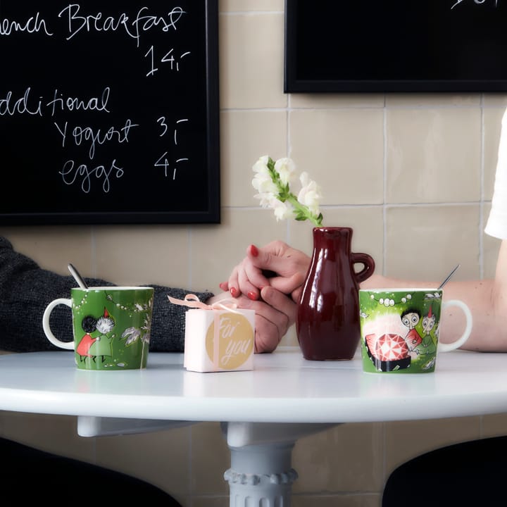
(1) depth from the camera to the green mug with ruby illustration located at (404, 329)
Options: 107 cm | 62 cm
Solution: 107 cm
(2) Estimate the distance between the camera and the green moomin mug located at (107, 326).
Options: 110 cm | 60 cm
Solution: 110 cm
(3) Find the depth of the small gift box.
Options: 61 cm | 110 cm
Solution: 110 cm
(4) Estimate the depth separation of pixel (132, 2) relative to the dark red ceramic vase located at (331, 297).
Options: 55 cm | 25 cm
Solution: 55 cm
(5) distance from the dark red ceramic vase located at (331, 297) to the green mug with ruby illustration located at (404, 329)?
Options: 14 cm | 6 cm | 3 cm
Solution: 14 cm
